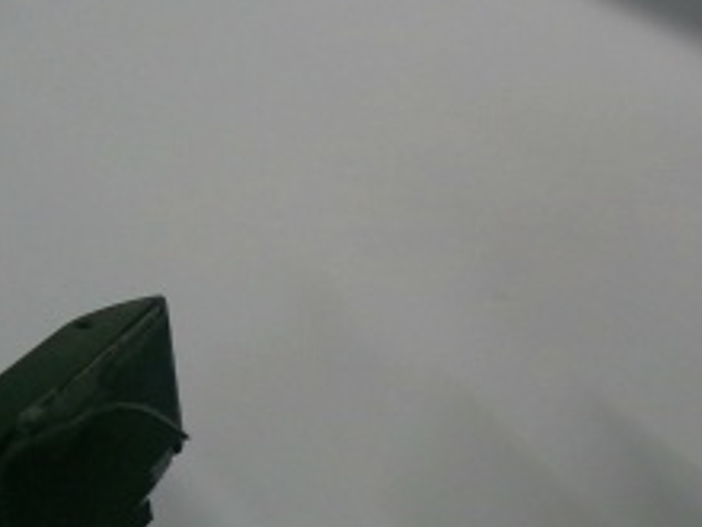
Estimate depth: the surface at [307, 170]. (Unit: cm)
~18.1 centimeters
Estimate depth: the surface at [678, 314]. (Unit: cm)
~13.9 centimeters
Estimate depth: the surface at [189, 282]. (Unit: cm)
~16.9 centimeters
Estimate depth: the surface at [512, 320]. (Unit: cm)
~14.7 centimeters
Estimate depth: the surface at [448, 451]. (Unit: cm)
~13.4 centimeters
